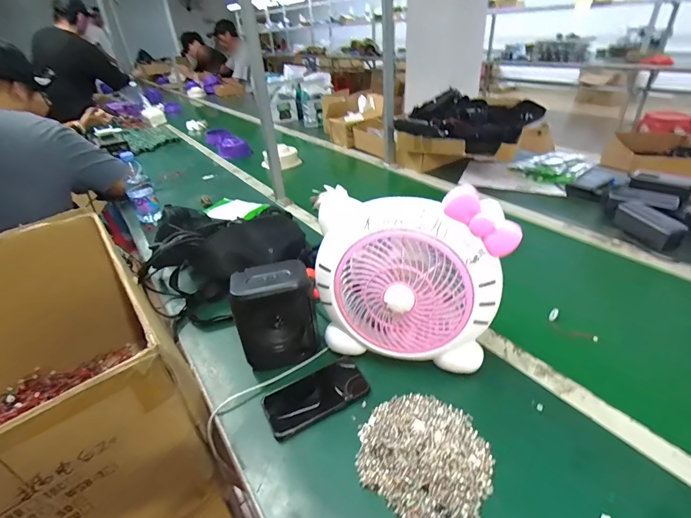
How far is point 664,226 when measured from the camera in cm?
73.3

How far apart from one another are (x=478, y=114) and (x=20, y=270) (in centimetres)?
125.9

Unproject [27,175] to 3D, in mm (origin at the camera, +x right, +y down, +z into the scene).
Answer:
(-824, -218, 949)

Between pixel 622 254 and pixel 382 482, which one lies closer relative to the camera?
pixel 382 482

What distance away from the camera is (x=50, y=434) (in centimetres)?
38.9

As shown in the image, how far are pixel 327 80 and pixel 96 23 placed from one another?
1.164m

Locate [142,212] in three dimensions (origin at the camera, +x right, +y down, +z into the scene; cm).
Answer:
(-53.6, -12.4, 96.9)

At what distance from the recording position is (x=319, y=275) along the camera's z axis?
53.9 centimetres

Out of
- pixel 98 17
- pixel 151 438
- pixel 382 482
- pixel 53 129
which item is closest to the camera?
pixel 382 482

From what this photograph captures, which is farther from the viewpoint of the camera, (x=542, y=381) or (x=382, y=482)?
(x=542, y=381)

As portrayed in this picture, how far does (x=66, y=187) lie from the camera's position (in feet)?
3.439

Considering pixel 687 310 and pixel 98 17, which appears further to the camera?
pixel 98 17

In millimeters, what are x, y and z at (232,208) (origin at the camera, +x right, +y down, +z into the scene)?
(-319, -144, 1034)

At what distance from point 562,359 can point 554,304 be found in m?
0.155

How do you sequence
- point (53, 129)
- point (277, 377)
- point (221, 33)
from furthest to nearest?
point (221, 33) → point (53, 129) → point (277, 377)

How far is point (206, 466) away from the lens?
0.552 meters

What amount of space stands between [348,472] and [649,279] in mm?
844

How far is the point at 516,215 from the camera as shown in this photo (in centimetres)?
96.0

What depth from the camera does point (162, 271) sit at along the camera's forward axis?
0.825 metres

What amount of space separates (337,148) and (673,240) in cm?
107.6

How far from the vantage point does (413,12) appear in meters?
2.259

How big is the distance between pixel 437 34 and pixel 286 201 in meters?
1.959

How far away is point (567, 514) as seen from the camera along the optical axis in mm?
424
